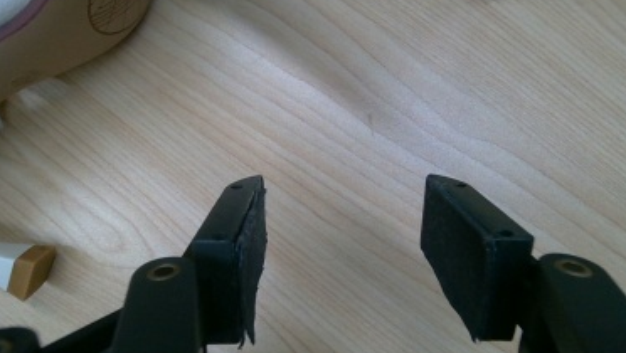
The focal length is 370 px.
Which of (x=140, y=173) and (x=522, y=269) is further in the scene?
(x=140, y=173)

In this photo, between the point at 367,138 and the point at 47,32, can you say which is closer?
the point at 47,32

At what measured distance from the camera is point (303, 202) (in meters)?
0.154

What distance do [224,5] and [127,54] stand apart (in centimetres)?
4.7

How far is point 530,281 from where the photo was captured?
6.9 centimetres

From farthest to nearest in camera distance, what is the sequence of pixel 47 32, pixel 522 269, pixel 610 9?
pixel 610 9
pixel 47 32
pixel 522 269

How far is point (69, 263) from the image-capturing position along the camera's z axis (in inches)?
5.74

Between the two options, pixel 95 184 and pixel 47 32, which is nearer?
pixel 47 32

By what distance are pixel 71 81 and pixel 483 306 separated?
172 millimetres

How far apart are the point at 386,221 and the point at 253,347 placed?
75 millimetres

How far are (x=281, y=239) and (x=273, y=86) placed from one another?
0.066 m

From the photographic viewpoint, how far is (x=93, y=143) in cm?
15.2

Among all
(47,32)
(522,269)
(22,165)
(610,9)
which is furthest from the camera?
(610,9)

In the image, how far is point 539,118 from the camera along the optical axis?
166 mm

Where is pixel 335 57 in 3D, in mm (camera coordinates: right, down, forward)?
(10, -53, 163)

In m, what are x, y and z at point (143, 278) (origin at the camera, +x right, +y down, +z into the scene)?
(-0.030, 0.018, 0.064)

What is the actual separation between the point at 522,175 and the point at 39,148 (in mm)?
207

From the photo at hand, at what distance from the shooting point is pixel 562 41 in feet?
0.561

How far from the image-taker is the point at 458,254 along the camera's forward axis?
0.272 feet

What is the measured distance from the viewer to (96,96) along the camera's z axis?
154 millimetres

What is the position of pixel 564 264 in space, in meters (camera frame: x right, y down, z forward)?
(0.046, 0.016, 0.067)

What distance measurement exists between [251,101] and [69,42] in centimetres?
6.7

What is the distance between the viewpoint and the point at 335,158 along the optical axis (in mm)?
157
